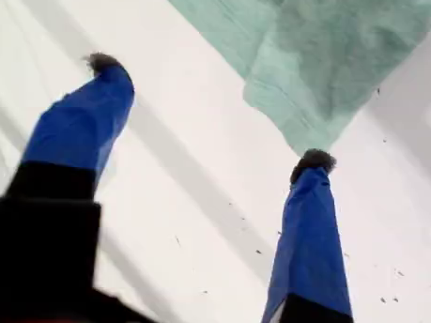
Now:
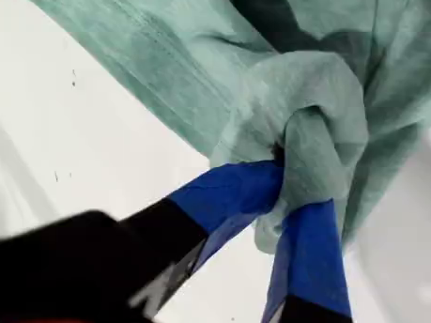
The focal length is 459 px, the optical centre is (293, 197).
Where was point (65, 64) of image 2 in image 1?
out of view
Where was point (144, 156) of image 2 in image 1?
out of view
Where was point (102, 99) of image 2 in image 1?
out of view
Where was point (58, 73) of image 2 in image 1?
out of view
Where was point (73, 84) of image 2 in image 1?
out of view
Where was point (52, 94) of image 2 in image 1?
out of view
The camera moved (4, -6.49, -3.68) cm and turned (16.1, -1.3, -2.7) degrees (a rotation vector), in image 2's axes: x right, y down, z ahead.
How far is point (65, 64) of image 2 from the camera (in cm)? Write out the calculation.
Same point in image 1: out of view, so can't triangulate
Estimated depth ≈ 32.7 cm
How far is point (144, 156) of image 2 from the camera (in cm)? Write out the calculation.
Same point in image 1: out of view, so can't triangulate
Estimated depth ≈ 30.4 cm
